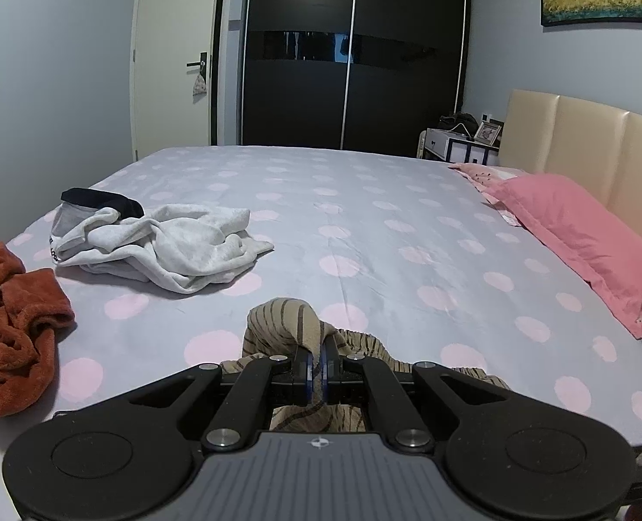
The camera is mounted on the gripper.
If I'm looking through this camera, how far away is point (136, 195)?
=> Roughly 86.3 cm from the viewpoint.
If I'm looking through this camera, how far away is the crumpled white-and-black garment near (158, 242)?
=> Roughly 45.4 cm from the viewpoint.
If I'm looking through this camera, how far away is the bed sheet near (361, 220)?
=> Roughly 78.2 cm from the viewpoint.
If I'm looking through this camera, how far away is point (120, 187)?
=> Roughly 93.5 cm from the viewpoint.
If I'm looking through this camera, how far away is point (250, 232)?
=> Roughly 67.7 cm from the viewpoint.
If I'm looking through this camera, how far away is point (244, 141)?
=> Roughly 243.9 cm from the viewpoint.
